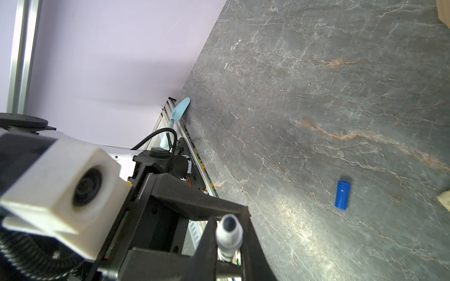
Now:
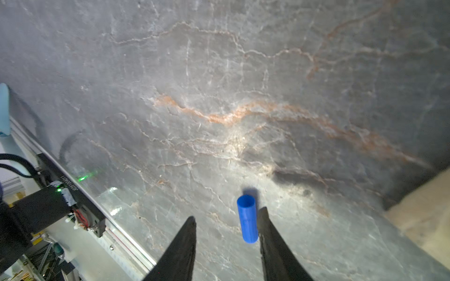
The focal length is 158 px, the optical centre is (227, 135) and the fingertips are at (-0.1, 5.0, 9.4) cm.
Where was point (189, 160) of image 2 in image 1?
[307, 155]
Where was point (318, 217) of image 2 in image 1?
[394, 201]
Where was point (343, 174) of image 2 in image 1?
[412, 175]
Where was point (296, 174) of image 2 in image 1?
[381, 172]
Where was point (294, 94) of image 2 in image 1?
[386, 132]
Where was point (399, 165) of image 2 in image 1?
[446, 173]
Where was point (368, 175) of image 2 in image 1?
[428, 177]
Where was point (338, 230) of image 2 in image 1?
[407, 211]
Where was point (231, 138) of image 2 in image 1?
[342, 147]
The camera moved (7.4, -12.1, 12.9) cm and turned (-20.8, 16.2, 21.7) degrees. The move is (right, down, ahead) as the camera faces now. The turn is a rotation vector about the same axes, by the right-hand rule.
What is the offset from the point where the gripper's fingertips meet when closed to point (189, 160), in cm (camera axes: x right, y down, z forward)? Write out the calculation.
In image 1: (307, 155)
Lens distortion: small
With the camera's turn undone = (307, 155) rotated by (20.8, -16.2, -21.7) degrees = (251, 77)
Shift in y = 77 - 160 = -83 px
Pixels from centre = 77 - 135 = -58 px
Depth = (focal length · move down - pixels from centre · move ahead) / shift = (158 · (-12.1) - (-58) · 12.9) / (-83) = (-1911.8 - (-748.2)) / (-83) = -1163.6 / (-83) = 14.0 cm
Right of the camera = (x - centre x) · depth / focal length = (189 - 227) · 14.0 / 158 = -3.4 cm
Down from the camera = (y - centre y) · depth / focal length = (160 - 135) · 14.0 / 158 = 2.2 cm
Offset = (right, down, depth) - fingertips = (-3.4, 2.2, 14.0) - (-0.1, 5.0, 9.4) = (-3.3, -2.8, 4.6) cm
Is that point where the fingertips would close? no
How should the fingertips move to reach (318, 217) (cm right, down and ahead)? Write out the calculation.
In image 1: (394, 201)
Lens distortion: small
With the camera's turn undone = (394, 201) rotated by (20.8, -16.2, -21.7) degrees = (319, 91)
Shift in y = 91 - 217 = -126 px
Pixels from centre = 91 - 135 = -44 px
Depth = (focal length · move down - pixels from centre · move ahead) / shift = (158 · (-12.1) - (-44) · 12.9) / (-126) = (-1911.8 - (-567.6)) / (-126) = -1344.2 / (-126) = 10.7 cm
Right of the camera ≈ 6.2 cm
Down from the camera ≈ 5.2 cm
Offset = (right, down, depth) - fingertips = (6.2, 5.2, 10.7) - (-0.1, 5.0, 9.4) = (6.3, 0.2, 1.3) cm
Is that point where the fingertips would close? no
